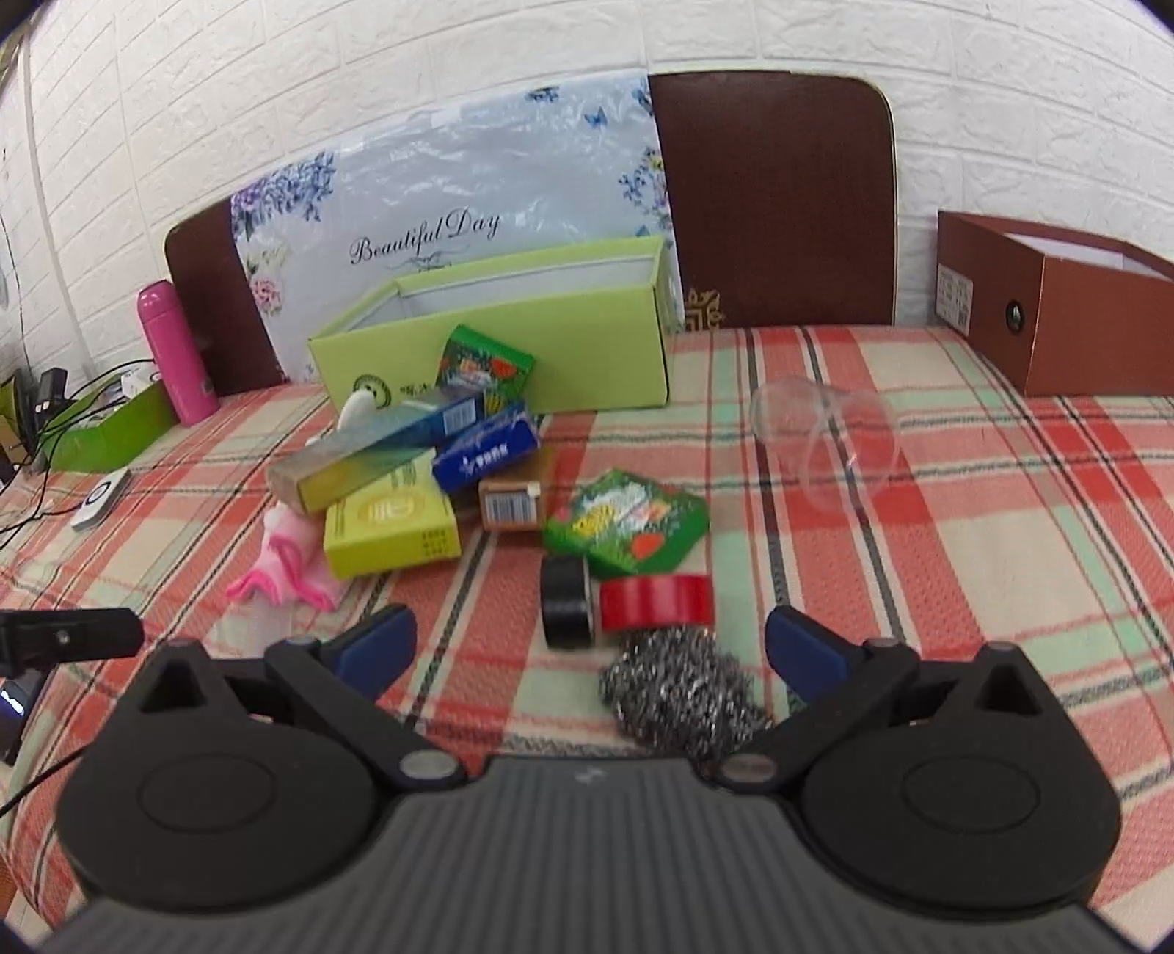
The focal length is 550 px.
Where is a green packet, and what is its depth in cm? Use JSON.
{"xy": [629, 525], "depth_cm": 26.2}
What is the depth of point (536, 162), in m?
0.424
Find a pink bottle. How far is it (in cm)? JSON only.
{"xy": [161, 312], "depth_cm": 50.3}
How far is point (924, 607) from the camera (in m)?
0.208
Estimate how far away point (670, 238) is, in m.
0.448
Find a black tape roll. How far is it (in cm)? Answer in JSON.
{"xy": [564, 588], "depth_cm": 22.2}
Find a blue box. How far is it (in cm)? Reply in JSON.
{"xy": [503, 439], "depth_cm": 26.4}
